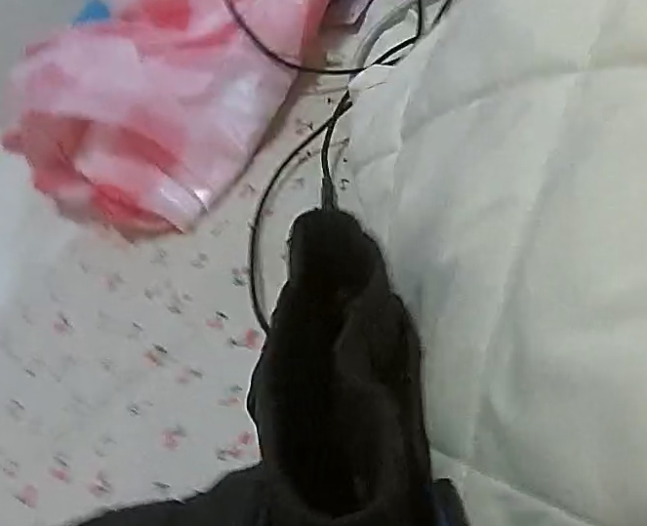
camera to pixel 304,122 distance pls
(in cm)
=> 43.4
camera to pixel 217,42 distance pls
(in cm)
=> 45.0
camera to pixel 108,309 distance pls
(in cm)
=> 39.3
camera to pixel 101,376 distance pls
(in cm)
=> 35.1
camera to pixel 533,511 distance pls
(in cm)
=> 9.5
camera to pixel 60,339 distance pls
(in cm)
=> 39.2
